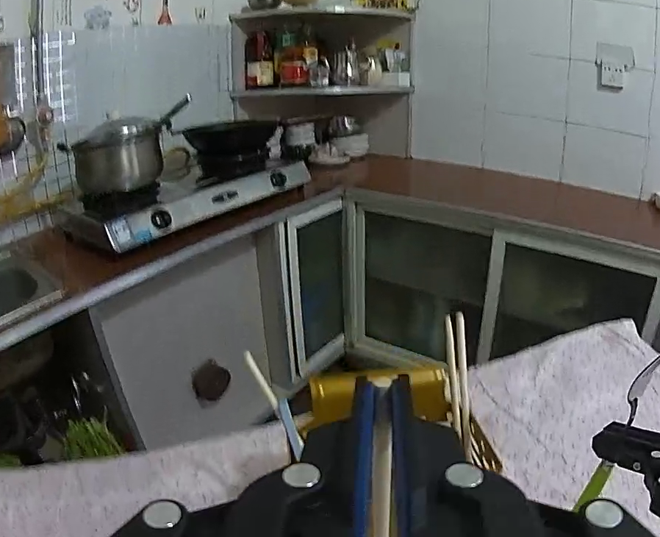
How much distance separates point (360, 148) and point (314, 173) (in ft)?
1.197

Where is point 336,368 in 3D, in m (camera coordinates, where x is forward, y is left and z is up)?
(1.770, -0.021, -0.397)

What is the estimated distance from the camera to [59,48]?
3.594 ft

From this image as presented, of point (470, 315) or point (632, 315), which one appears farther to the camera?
point (470, 315)

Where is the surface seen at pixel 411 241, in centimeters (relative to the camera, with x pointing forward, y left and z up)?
(146.2, -26.4, 8.8)

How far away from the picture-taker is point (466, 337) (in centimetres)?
144.5

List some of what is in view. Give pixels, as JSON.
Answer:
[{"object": "pale chopstick", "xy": [384, 530]}]

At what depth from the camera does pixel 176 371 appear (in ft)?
3.797

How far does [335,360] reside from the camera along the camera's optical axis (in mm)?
1732

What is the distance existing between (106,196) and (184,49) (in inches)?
28.66

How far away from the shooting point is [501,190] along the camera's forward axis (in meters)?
1.454

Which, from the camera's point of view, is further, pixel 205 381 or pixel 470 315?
pixel 470 315

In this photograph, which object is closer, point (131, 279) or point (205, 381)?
point (131, 279)

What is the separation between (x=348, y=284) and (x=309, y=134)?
708 mm

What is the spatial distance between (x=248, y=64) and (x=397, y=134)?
719mm

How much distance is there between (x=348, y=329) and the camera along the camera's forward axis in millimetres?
1720

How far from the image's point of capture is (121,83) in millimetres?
1327

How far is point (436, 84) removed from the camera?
68.52 inches
